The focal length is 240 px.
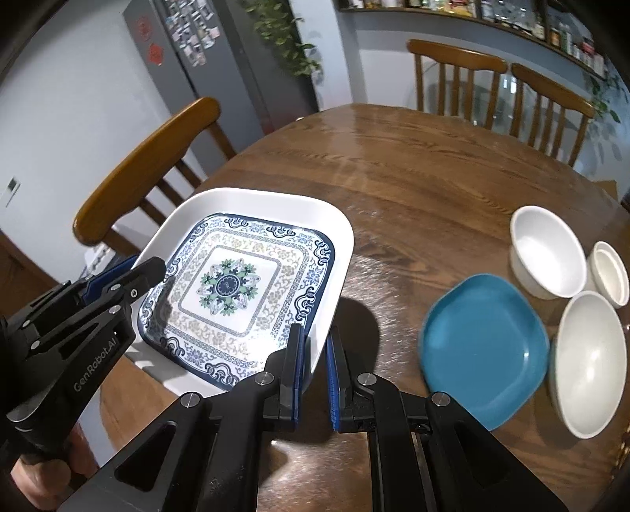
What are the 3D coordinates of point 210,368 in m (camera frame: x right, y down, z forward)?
(-0.055, 0.054, 0.115)

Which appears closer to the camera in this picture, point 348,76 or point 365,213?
point 365,213

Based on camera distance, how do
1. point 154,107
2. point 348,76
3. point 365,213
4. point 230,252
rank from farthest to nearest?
1. point 154,107
2. point 348,76
3. point 365,213
4. point 230,252

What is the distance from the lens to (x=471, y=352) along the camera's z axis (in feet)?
0.538

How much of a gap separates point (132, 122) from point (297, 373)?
1686 mm

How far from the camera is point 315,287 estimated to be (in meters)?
0.134

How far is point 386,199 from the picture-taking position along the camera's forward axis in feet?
0.910

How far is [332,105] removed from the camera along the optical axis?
1.102m

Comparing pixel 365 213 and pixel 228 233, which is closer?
pixel 228 233

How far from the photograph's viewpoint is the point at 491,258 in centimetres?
20.5

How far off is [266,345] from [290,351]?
0.097 feet

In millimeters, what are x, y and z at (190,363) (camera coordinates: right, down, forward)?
(-69, 53, 117)

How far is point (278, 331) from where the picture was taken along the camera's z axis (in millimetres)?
124

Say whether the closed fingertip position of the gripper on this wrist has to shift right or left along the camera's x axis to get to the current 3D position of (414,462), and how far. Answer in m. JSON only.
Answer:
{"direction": "right", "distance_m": 0.024}

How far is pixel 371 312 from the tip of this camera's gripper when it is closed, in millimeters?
93

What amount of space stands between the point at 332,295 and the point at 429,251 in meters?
0.154

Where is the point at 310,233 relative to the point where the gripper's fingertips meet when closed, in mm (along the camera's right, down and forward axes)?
(-3, -59, 22)

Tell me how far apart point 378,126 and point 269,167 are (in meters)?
0.218

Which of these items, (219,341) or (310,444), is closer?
(219,341)

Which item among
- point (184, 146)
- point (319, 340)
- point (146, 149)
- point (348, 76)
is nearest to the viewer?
point (319, 340)

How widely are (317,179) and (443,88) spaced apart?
0.891 meters

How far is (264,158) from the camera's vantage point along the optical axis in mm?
396

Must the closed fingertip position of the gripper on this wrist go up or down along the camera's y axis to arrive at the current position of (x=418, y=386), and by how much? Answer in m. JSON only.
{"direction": "down", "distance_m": 0.057}

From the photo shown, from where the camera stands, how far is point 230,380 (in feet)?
0.367

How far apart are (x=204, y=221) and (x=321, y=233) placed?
8.8 cm

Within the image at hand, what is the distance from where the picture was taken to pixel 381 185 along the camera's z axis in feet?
0.964

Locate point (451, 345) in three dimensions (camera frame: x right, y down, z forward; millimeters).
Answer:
(116, 64, 173)
